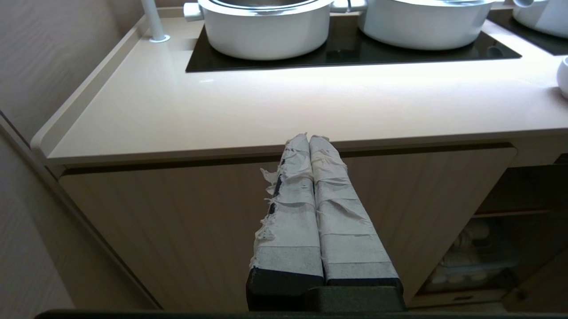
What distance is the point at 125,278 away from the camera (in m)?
0.834

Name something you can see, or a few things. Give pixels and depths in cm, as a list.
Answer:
- closed door [177,221]: 60.4 cm

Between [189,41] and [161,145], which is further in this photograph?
[189,41]

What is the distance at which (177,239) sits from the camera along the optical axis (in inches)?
25.51

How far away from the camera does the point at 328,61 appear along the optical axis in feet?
2.336

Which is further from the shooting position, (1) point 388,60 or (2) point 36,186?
(1) point 388,60

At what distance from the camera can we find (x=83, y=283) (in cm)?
67.2

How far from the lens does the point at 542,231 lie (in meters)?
0.955

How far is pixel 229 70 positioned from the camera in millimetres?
684

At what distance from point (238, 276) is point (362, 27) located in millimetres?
787

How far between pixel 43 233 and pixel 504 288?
1.500 m

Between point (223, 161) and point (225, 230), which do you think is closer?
point (223, 161)

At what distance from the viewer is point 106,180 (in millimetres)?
507

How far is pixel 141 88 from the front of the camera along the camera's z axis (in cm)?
63.0

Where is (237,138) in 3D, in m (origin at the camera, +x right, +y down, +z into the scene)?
(-0.082, -0.047, 0.496)

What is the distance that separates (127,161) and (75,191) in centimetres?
12.6

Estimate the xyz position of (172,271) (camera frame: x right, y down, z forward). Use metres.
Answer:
(-0.296, 0.278, 0.756)

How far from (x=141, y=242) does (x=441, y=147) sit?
2.166 ft
